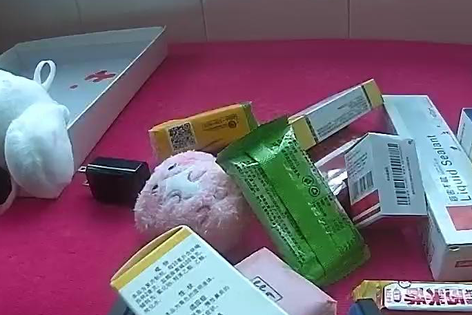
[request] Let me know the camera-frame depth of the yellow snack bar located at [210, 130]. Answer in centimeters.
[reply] About 29.3 centimeters
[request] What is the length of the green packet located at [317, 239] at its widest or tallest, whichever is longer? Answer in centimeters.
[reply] About 9.4 centimeters
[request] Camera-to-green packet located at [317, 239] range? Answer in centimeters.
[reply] About 22.1 centimeters
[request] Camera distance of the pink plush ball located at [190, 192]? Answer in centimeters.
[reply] About 23.2 centimeters
